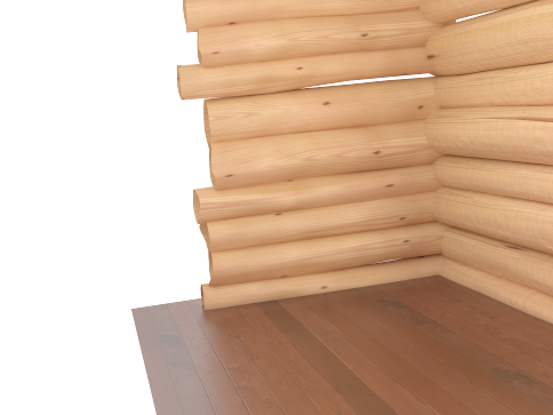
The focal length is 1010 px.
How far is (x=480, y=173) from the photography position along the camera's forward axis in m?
8.75

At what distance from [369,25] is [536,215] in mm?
2921

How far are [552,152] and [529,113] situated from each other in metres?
0.52

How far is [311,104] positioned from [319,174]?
2.23 ft

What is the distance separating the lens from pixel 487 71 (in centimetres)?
879

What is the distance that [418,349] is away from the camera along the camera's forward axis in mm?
7339

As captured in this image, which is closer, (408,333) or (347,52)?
(408,333)

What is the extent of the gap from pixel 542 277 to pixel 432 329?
0.94 meters

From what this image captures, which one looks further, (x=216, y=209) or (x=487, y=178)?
(x=216, y=209)

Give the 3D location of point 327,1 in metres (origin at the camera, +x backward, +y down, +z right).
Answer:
(-9.63, -1.98, 0.48)

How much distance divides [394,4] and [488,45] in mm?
1757

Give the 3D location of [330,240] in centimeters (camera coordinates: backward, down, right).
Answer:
(-989, 32, 53)

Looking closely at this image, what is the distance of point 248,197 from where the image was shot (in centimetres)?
966

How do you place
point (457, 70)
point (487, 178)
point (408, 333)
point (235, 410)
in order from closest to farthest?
point (235, 410), point (408, 333), point (487, 178), point (457, 70)

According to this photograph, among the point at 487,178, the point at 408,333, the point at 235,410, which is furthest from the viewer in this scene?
the point at 487,178

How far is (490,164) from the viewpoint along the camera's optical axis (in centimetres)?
868

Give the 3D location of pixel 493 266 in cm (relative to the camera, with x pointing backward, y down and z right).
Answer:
(-878, 52, 189)

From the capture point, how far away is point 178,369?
7.64 m

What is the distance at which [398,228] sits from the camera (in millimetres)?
10050

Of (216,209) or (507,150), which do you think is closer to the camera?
(507,150)

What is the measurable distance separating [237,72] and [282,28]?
607mm

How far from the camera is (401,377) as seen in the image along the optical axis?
6679 mm

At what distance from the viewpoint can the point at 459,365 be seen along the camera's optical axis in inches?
267
